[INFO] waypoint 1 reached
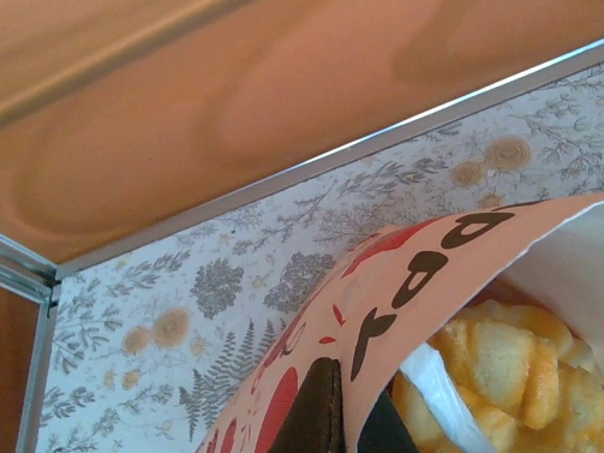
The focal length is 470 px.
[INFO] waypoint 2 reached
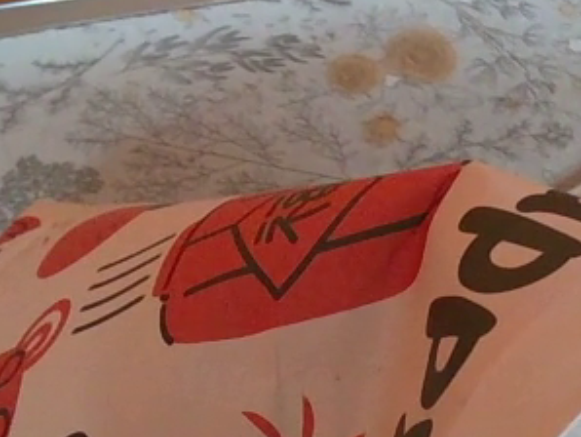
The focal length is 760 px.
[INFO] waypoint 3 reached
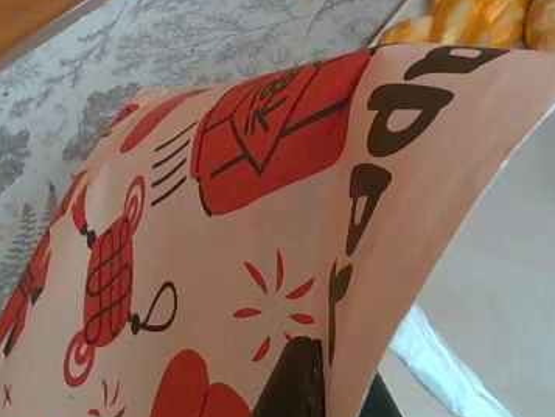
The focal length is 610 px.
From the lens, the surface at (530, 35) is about 33.3 cm away.
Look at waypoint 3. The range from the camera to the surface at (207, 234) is 15.1 cm.
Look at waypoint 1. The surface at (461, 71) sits 46.5 cm from the camera.
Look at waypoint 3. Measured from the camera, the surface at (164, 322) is 15.6 cm away.
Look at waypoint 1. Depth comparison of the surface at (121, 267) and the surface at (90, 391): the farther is the surface at (121, 267).
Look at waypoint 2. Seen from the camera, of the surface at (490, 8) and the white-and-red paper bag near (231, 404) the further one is the surface at (490, 8).
